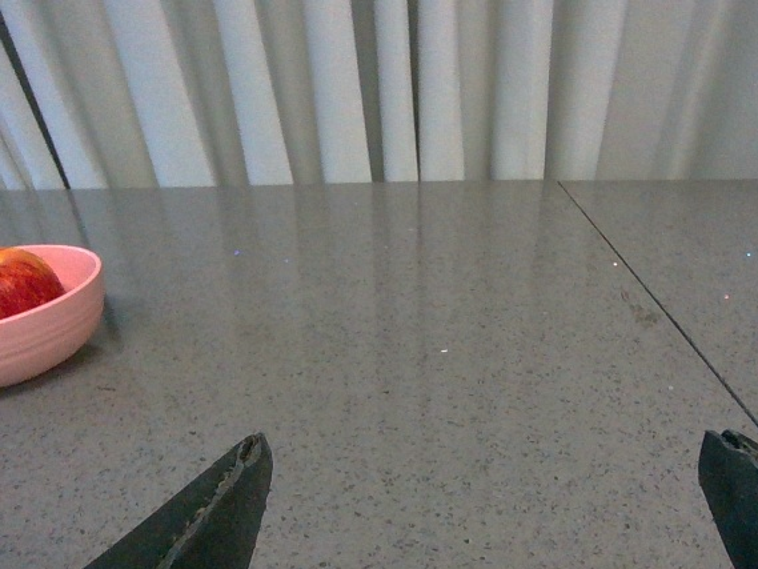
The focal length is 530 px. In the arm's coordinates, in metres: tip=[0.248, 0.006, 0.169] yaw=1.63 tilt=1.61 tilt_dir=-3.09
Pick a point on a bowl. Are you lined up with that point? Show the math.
Bowl: at (40, 333)
Spot straight below the gripper: below the picture
Gap right in the picture ≈ -0.231 m
Gap up in the picture ≈ 0.185 m
Picture right, in the arm's axes = (cos(yaw), sin(yaw)) = (cos(1.63), sin(1.63)) = (-0.059, 0.998)
Picture up, in the arm's axes = (-sin(yaw), cos(yaw)) = (-0.998, -0.059)
Move = gap right × picture right + gap up × picture up = -0.231 × (-0.059, 0.998) + 0.185 × (-0.998, -0.059) = (-0.171, -0.241) m
New position = tip + move = (0.248, 0.006) + (-0.171, -0.241) = (0.077, -0.235) m
Distance to move = √((-0.171)² + (-0.241)²) = 0.296 m
Lined up (within 0.02 m)? 0.296 ≥ 0.02, so no
